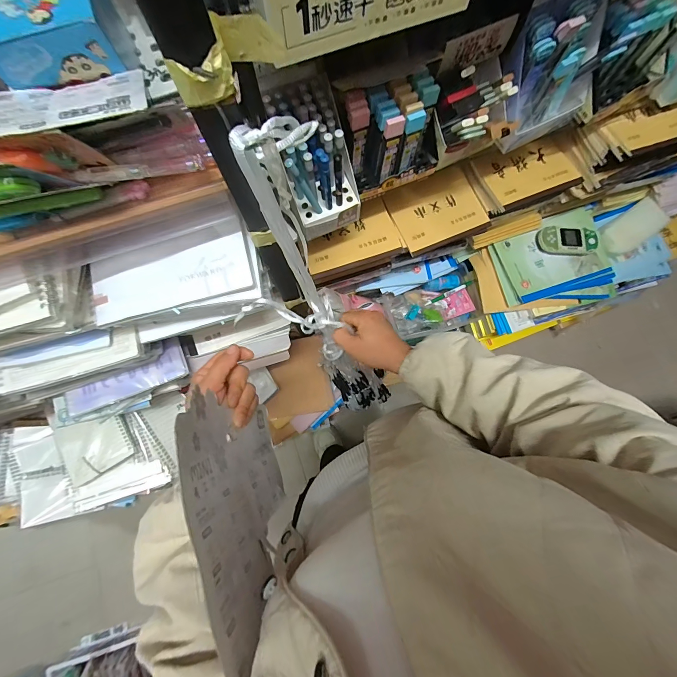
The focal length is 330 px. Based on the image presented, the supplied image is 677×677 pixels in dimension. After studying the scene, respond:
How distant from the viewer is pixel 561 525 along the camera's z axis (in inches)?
7.04

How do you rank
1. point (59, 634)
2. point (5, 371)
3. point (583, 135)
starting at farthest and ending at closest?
point (59, 634)
point (583, 135)
point (5, 371)

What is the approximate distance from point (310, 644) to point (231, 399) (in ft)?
0.771

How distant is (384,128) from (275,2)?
21.8 centimetres

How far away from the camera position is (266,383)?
0.766 m

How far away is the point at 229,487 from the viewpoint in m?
0.305

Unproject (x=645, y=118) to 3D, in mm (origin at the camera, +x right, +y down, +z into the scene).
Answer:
(551, -396, 597)

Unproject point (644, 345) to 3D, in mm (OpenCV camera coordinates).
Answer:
(1174, 28, 1275)

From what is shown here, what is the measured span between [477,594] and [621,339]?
5.075 ft

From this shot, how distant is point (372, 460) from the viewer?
0.359 metres

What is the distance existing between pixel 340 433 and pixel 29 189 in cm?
114.6

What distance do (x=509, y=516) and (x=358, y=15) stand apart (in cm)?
39.2

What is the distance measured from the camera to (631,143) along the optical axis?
611 mm

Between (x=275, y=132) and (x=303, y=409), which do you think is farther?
(x=303, y=409)

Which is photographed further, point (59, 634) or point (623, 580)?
point (59, 634)

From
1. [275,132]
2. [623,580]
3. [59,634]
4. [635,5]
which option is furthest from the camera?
[59,634]

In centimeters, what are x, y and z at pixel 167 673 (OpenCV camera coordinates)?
(-12.8, 25.1, 24.9)

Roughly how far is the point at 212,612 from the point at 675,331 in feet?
5.956

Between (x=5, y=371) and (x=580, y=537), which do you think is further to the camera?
(x=5, y=371)

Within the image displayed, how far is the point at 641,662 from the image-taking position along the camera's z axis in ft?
0.428

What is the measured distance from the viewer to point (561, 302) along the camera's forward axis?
0.810 meters

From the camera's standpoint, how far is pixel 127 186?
12.05 inches

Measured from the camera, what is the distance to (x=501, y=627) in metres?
0.156
